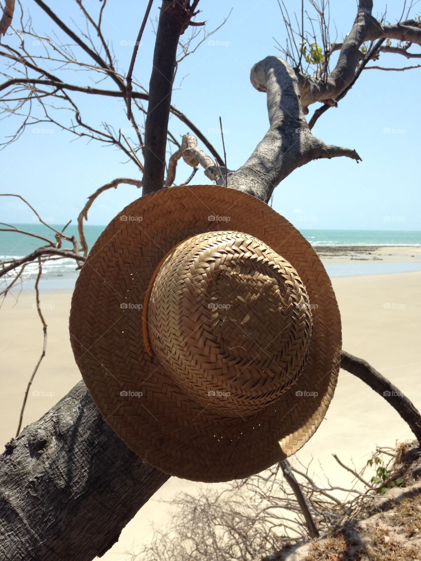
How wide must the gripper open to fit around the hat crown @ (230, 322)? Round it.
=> ~18cm
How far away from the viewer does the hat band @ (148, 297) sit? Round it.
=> ~69cm
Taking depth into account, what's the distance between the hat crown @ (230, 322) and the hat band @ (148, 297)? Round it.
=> ~11cm
